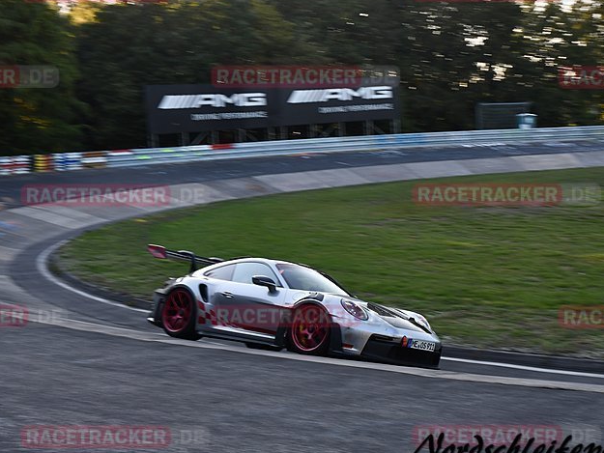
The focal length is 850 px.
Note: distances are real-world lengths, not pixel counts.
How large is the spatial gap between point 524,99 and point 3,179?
35.9m

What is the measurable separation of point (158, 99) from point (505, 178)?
14.5 meters

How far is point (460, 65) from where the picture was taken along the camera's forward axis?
53909 mm

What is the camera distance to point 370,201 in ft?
86.7

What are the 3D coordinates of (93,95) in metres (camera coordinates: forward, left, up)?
(42.26, 10.39, 6.54)

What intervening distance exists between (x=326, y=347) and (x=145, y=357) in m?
2.06

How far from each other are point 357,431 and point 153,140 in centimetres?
2998

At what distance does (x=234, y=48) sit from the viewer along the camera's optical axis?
144 feet

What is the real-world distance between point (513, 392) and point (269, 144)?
28.7m

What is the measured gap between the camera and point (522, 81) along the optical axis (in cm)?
5458

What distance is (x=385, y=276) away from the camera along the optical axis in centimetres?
1518

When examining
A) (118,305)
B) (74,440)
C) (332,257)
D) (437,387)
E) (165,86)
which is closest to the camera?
(74,440)

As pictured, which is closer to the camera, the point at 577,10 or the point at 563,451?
the point at 563,451

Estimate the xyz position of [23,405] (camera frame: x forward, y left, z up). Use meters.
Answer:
(6.91, 2.26, -1.45)

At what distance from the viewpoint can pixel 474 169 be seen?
33.8m

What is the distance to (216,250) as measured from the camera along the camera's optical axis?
59.0 feet

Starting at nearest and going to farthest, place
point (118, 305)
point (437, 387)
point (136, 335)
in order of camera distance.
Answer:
1. point (437, 387)
2. point (136, 335)
3. point (118, 305)

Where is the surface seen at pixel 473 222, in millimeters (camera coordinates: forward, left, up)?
(21910, -4422, 100)

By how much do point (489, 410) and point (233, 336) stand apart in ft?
13.2

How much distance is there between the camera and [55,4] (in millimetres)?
39043

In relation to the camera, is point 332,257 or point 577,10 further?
point 577,10

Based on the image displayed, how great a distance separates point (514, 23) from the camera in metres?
54.5

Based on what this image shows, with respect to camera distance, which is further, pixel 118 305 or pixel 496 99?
pixel 496 99
